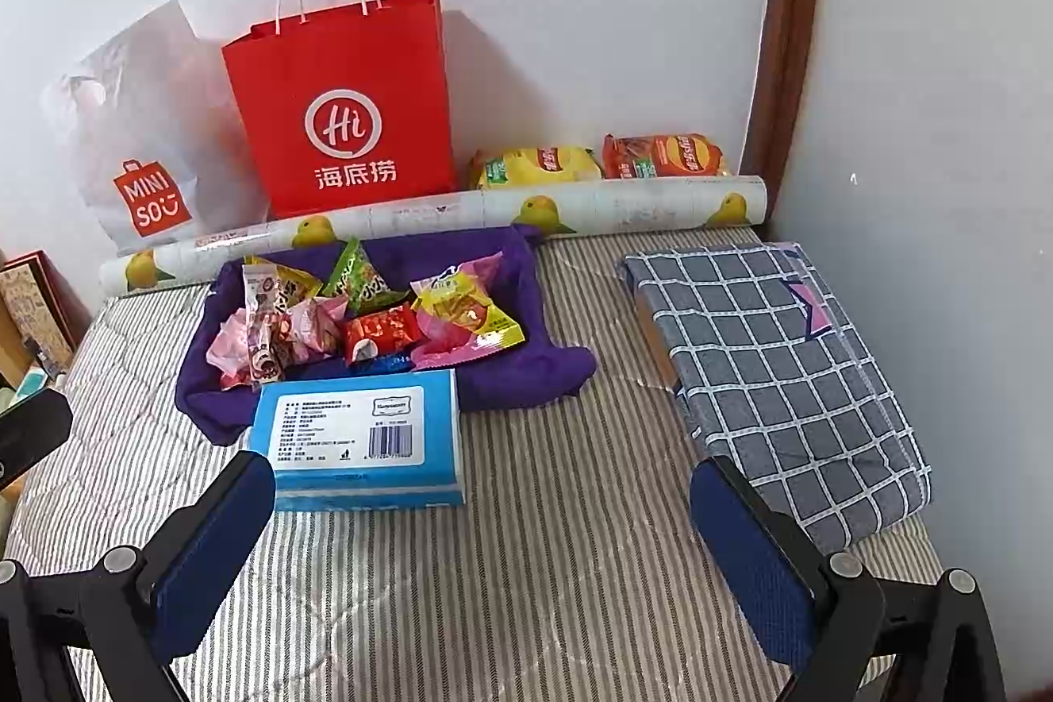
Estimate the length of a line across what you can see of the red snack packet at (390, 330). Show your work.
Physical size: about 6.7 cm
Edge pixels: (344, 344), (416, 323)
Apparent size = sqrt((416 - 344)^2 + (344 - 323)^2) = 75 px
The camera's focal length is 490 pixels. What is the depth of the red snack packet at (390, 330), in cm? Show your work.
Depth = focal length * physical size / apparent size = 490 * 6.7 / 75 = 43.8 cm
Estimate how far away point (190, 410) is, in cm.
36.8
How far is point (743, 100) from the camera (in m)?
0.613
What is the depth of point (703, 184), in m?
0.530
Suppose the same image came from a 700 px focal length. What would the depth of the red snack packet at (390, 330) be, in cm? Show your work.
Depth = focal length * physical size / apparent size = 700 * 6.7 / 75 = 62.5 cm
